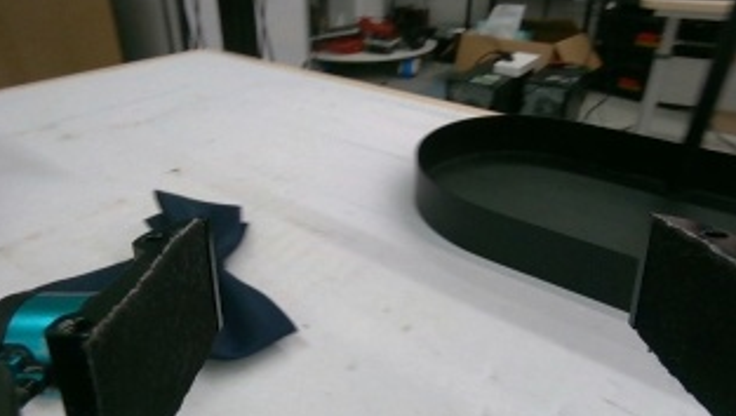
(1) distance the surface at <457, 17> and the surface at <516, 299>
Reply in plain English.
Solution: Best guess: 3.36 metres.
(2) Let me know how far beyond the surface at <516, 299> the surface at <657, 36> sits along the viewing direction. Reply in plain English.
Solution: Roughly 2.13 metres.
(3) How far does the camera sit from the surface at <720, 45>? Reply in plain English.
Solution: Approximately 0.28 metres.
